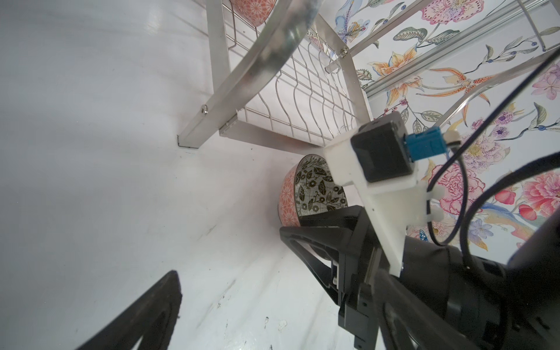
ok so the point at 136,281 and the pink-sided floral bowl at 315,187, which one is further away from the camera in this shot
That would be the pink-sided floral bowl at 315,187.
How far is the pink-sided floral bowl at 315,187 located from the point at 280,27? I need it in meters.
About 0.178 metres apart.
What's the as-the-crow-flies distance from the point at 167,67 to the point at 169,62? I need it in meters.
Straight line: 0.008 metres.
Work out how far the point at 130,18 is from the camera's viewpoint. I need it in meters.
The point at 130,18 sits about 0.185 metres away.
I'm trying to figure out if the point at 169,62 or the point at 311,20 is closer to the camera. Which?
The point at 311,20 is nearer the lens.
